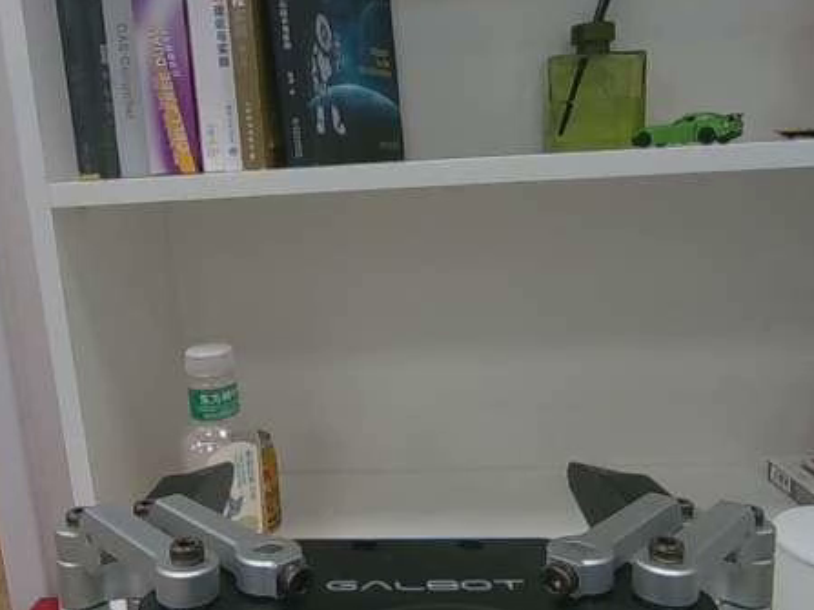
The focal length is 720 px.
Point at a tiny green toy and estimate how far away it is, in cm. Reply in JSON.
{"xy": [703, 128], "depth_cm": 44.1}
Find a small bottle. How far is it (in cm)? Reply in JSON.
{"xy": [600, 111], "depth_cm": 64.5}
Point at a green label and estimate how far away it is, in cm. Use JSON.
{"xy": [219, 406], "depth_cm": 55.6}
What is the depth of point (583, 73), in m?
0.639
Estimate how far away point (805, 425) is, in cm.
72.8
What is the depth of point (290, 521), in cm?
68.0
